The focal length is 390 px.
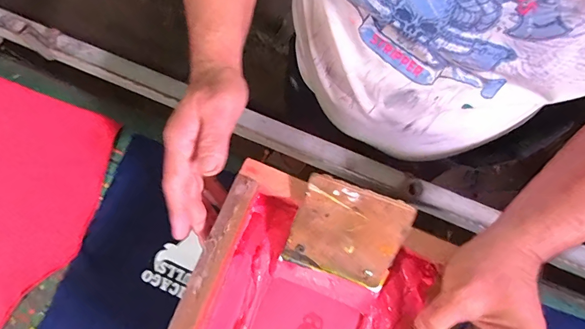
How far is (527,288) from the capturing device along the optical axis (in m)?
0.33

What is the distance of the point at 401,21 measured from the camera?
0.32 m

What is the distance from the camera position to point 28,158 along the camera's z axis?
521 millimetres

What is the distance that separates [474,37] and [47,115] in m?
0.53

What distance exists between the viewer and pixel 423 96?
375 mm

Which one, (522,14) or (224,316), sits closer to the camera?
(522,14)

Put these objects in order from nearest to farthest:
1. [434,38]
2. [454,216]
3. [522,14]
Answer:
1. [522,14]
2. [434,38]
3. [454,216]

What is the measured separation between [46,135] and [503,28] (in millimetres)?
545

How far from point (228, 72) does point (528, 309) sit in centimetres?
32.8

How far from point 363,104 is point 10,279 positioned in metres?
0.48

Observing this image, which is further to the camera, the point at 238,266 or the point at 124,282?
the point at 124,282

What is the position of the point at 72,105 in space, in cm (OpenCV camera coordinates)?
(-30.0, -8.0, 53.3)

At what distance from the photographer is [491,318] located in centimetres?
32.4

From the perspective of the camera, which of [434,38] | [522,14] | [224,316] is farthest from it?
[224,316]

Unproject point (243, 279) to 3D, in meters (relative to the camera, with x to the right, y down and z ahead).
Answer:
(-0.049, 0.116, 0.396)

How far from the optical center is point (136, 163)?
0.51 m

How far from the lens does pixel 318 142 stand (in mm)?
532

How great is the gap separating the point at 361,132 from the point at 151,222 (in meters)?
0.29

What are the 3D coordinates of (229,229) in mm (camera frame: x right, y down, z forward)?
(-59, 60, 366)

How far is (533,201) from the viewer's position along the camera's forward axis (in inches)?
14.41

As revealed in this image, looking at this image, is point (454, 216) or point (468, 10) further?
point (454, 216)

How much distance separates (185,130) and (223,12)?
0.13 meters

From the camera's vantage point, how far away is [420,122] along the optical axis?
40.3cm
